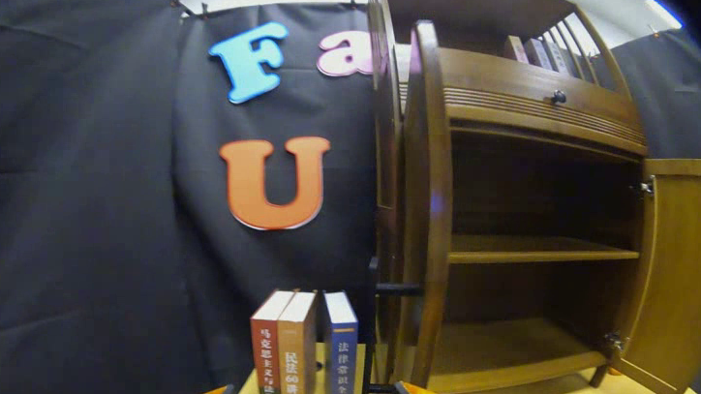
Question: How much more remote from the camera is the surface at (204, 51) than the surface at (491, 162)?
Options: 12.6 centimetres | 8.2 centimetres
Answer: 12.6 centimetres

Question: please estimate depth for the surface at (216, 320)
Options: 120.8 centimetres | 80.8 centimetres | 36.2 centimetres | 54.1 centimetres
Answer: 80.8 centimetres

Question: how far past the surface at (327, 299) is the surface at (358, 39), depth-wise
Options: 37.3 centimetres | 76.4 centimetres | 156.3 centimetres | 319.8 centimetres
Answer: 37.3 centimetres

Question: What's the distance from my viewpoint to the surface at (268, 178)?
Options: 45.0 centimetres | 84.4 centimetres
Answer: 84.4 centimetres

